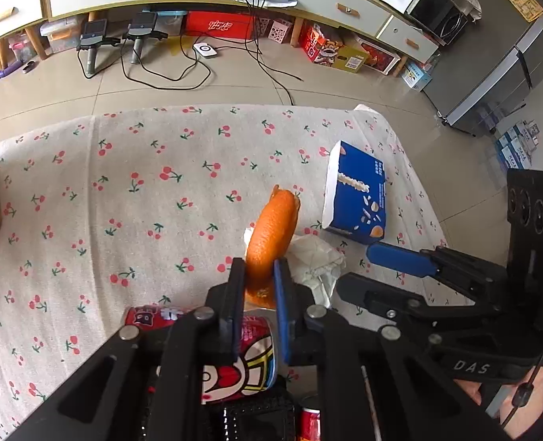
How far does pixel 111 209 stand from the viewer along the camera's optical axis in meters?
0.155

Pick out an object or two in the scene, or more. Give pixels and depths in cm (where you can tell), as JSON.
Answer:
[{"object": "cherry-print tablecloth", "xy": [130, 193], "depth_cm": 16.5}, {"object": "red cartoon can", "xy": [241, 360]}, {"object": "blue carton", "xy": [357, 193], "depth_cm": 21.2}, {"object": "crumpled white tissue", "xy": [315, 261], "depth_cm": 15.1}, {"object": "orange peel", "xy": [271, 239], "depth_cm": 12.4}, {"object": "black tray", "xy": [257, 432]}]

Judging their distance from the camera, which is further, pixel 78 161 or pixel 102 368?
pixel 78 161

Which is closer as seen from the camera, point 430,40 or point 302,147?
point 302,147

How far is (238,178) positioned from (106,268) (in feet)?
0.421

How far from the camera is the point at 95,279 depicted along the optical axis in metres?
0.134

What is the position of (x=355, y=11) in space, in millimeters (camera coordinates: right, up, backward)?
(381, 888, -720)

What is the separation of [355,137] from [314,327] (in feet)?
0.843

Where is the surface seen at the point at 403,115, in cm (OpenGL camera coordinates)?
(67.9, 51.6, -102.7)

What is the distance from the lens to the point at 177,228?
17.2 cm

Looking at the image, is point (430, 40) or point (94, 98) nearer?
point (94, 98)

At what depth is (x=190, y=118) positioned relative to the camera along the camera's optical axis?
8.14 inches

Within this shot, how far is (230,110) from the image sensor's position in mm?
226

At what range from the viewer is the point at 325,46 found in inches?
32.62

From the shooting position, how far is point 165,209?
0.566 ft

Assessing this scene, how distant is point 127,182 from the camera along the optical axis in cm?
16.7

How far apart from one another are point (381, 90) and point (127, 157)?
127.8cm

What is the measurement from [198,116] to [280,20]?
0.971m
